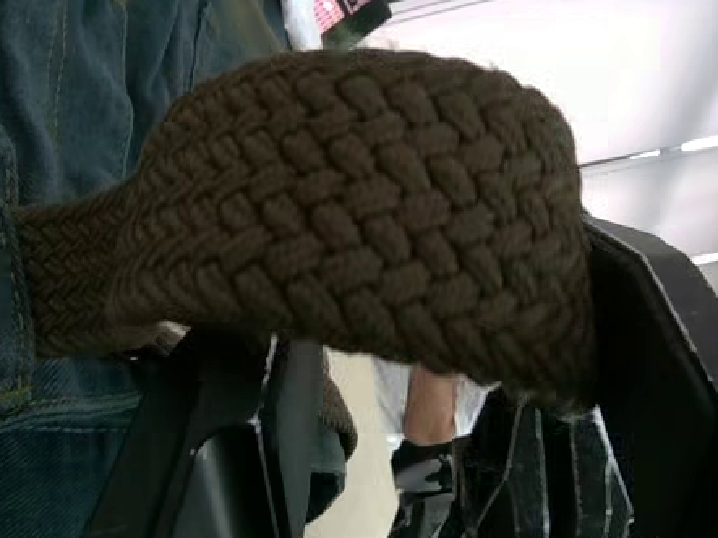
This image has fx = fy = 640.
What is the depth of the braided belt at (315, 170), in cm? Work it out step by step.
True size ≈ 3.1 cm
Edge pixels: (300, 338), (326, 52)
Size in the image = √((326 − 300)² + (338 − 52)²) = 287 px
Distance from the camera = focal length × true size ÷ size in the image = 640 × 3.1 ÷ 287 = 6.9 cm
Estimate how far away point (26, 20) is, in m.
0.186
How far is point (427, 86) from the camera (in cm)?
7.0
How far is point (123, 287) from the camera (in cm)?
7.2
